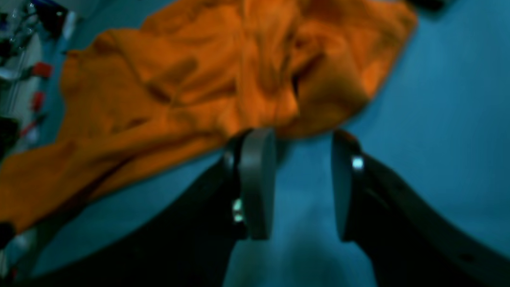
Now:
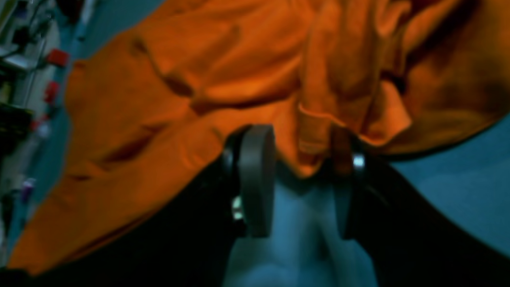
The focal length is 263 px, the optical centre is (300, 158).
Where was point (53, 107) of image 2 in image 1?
[41, 112]
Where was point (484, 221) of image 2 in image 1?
hidden
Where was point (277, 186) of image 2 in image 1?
hidden
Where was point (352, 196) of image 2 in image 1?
on the gripper
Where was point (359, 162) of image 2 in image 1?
on the gripper
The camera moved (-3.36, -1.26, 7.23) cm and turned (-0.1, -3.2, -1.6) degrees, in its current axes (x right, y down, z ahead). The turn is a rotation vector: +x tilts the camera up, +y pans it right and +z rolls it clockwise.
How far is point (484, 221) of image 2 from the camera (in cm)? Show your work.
Match in image 1: hidden, so can't triangulate
Depth ≈ 11.2 cm
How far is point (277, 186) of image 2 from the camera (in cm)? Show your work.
Match in image 1: hidden, so can't triangulate
Depth ≈ 17.5 cm
